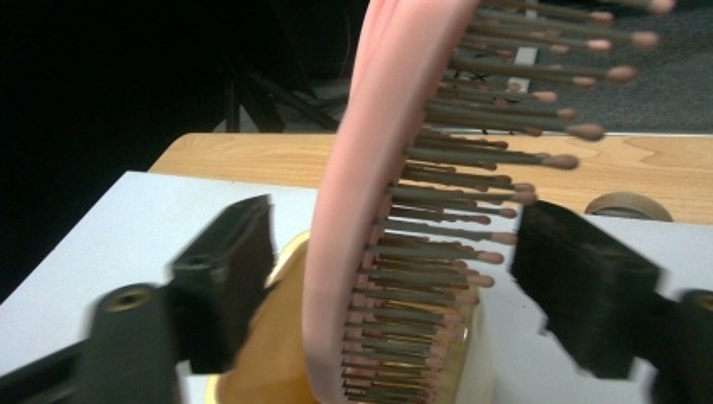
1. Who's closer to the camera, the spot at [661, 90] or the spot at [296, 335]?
Of the spot at [661, 90] and the spot at [296, 335], the camera is closer to the spot at [296, 335].
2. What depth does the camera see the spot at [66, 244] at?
The depth at the spot at [66, 244] is 421 mm.
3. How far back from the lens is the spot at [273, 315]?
The z-distance from the camera to the spot at [273, 315] is 150 mm.
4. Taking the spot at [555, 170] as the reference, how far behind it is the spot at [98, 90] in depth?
The depth of the spot at [98, 90] exceeds that of the spot at [555, 170] by 695 mm.
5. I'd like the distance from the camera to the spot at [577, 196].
Looking through the camera, the spot at [577, 196] is about 272 mm away.
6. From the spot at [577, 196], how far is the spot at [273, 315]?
Measured point to point, the spot at [577, 196] and the spot at [273, 315] are 240 mm apart.
